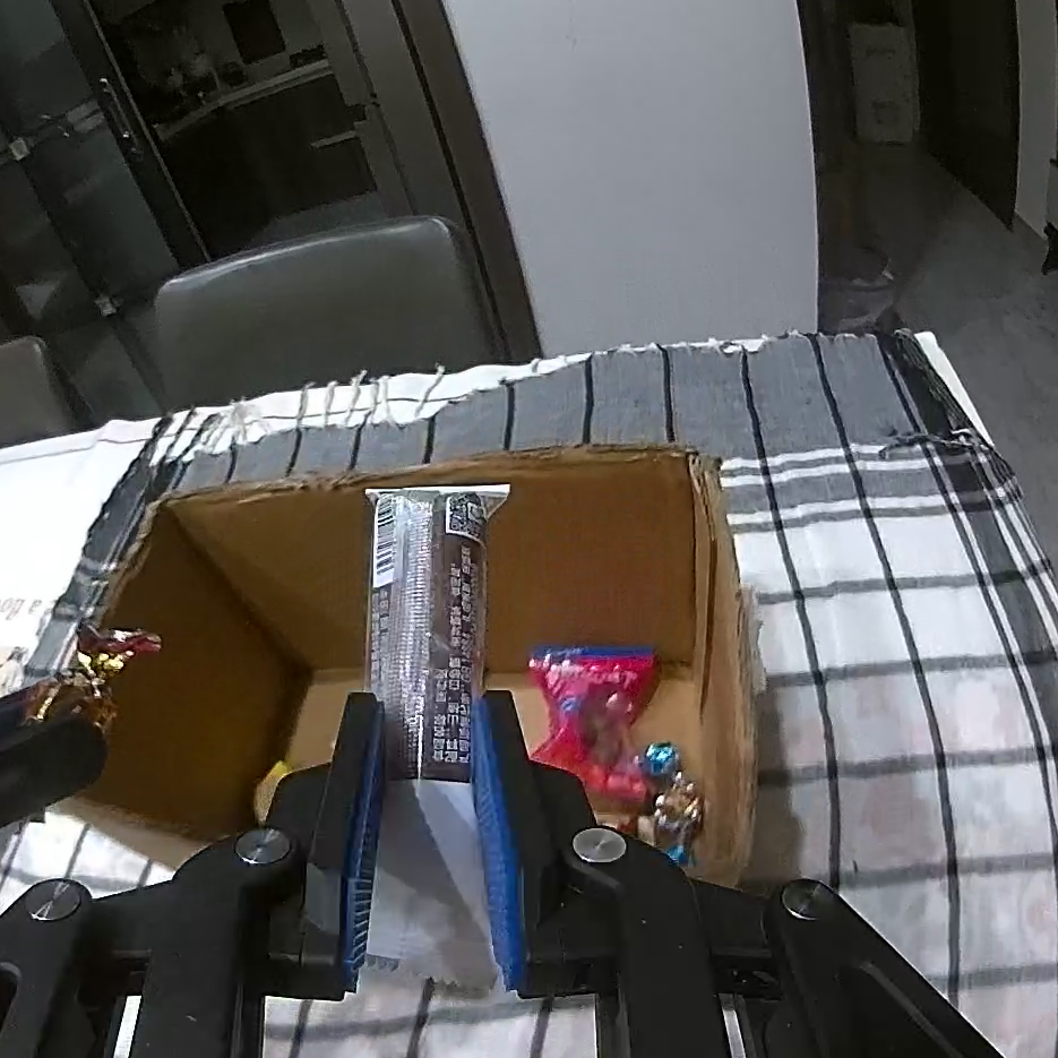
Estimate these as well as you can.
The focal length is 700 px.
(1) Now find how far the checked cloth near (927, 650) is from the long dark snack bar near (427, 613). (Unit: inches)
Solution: 11.8 in
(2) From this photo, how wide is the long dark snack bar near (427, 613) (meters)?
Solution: 0.022 m
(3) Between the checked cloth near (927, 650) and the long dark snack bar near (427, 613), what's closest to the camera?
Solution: The long dark snack bar
